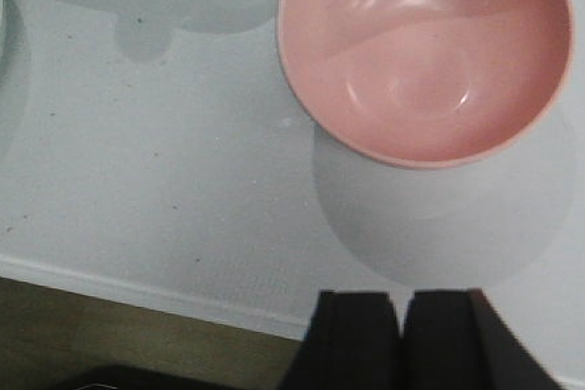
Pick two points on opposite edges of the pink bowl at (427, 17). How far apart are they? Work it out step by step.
Real span: about 13.4 cm
Opposite edges: (277, 31), (571, 31)
Apparent span = 571 - 277 = 294 px
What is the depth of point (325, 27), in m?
0.323
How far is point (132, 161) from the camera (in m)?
0.334
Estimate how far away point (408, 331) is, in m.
0.100
